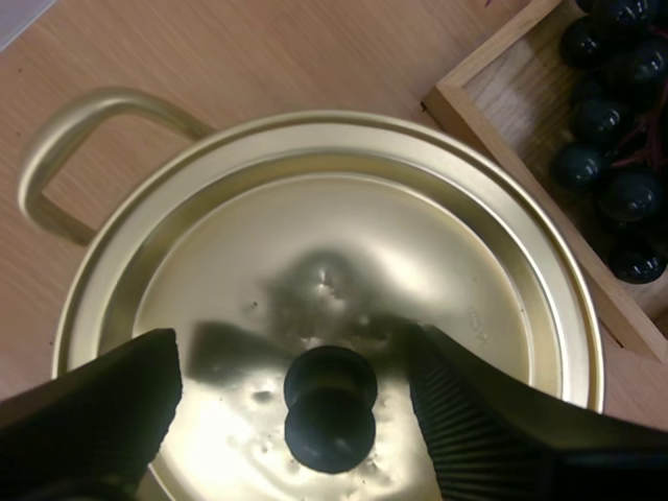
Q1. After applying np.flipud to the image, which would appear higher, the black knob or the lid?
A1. the black knob

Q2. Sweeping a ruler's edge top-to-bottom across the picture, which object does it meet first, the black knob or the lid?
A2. the lid

